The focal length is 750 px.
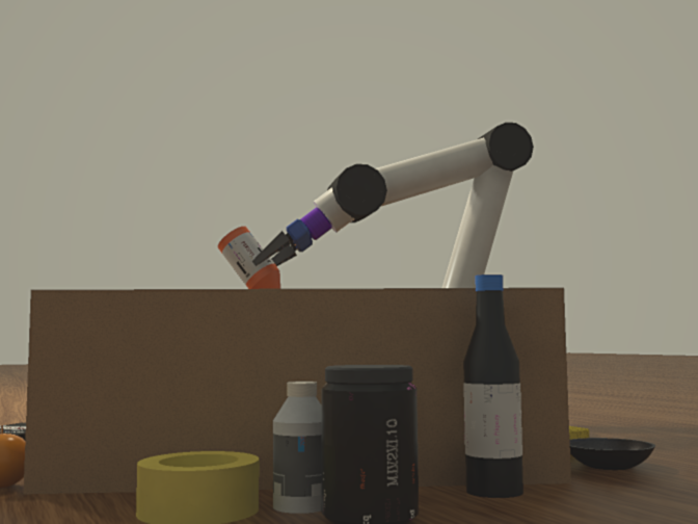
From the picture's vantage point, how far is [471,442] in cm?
78.4

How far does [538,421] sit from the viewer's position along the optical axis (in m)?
0.841

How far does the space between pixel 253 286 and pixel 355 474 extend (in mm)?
707

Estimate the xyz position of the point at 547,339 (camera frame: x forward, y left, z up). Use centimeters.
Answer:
(85.0, -22.7, -8.8)

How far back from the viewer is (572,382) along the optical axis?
2638 millimetres

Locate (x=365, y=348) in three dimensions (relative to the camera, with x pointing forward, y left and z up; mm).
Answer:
(839, -18, -98)

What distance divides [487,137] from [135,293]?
832mm

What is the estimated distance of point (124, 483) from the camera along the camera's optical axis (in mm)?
812

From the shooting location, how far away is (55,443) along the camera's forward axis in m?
0.813

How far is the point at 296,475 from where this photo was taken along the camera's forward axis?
2.330ft

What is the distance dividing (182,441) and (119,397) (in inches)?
3.29

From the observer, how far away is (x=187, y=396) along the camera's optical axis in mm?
825

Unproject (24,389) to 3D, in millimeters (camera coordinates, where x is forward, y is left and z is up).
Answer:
(2499, 1082, -425)

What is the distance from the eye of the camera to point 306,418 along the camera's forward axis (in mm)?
719

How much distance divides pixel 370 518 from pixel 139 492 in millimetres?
217

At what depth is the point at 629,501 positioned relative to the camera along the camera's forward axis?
0.742 meters

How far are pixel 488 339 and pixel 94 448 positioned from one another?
443mm

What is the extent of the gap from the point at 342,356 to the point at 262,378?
9.2 centimetres
